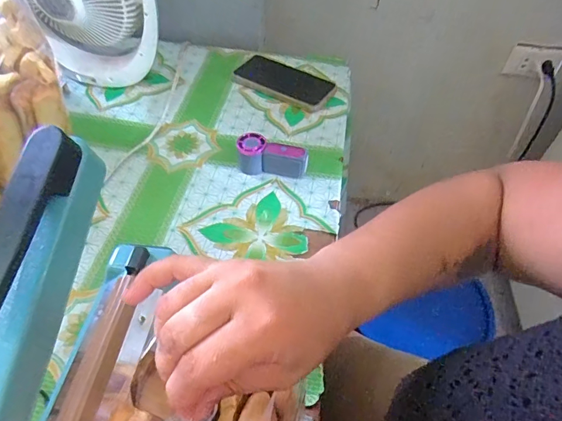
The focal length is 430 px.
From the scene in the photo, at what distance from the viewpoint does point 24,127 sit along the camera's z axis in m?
0.480

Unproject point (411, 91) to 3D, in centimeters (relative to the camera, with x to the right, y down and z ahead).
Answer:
(31.8, -29.1, 104.7)

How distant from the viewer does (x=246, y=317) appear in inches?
7.63

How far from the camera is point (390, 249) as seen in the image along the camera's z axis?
269mm

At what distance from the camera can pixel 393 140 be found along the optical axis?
118.1 centimetres

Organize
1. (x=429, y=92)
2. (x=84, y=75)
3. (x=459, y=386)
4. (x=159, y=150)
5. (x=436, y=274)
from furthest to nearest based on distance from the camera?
1. (x=429, y=92)
2. (x=84, y=75)
3. (x=159, y=150)
4. (x=436, y=274)
5. (x=459, y=386)

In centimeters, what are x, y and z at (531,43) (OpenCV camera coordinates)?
(54.5, -36.4, 93.5)

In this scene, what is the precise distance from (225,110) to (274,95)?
0.082 m

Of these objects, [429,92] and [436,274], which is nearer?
[436,274]

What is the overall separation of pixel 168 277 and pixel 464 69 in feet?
3.157

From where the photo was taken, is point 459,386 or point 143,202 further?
point 143,202

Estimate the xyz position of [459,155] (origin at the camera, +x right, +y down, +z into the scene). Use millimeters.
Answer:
(502, -155, 1207)

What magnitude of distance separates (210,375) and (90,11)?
22.83 inches

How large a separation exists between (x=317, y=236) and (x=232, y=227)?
102 mm

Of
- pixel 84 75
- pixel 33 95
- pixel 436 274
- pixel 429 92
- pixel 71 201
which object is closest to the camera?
pixel 71 201

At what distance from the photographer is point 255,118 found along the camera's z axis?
2.097 feet

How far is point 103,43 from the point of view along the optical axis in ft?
2.057

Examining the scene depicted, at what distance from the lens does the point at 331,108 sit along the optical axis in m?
0.663

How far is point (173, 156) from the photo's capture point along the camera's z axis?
58.9 cm

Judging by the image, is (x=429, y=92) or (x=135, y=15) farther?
(x=429, y=92)

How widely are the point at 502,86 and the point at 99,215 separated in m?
0.948

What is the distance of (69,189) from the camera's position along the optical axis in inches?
9.86

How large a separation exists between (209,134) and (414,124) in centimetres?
69.6
